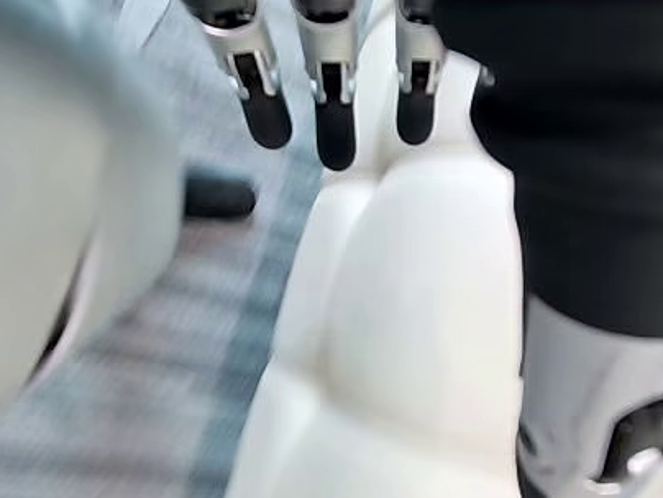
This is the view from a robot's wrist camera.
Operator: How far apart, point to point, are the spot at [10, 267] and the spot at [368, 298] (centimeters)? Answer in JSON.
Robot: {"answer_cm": 22.0}
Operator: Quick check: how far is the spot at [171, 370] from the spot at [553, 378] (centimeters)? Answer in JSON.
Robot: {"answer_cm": 58.6}
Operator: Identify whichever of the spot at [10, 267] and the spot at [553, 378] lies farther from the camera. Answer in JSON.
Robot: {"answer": "spot at [10, 267]"}
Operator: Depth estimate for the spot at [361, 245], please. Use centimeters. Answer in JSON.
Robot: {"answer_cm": 40.2}
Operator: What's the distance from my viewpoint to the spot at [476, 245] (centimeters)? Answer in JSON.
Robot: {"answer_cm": 30.3}
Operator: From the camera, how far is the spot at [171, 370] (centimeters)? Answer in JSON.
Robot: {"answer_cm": 60.3}
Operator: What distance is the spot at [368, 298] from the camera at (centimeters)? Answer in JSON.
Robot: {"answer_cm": 36.3}
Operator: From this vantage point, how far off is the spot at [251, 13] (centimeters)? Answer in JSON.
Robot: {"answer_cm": 13.5}
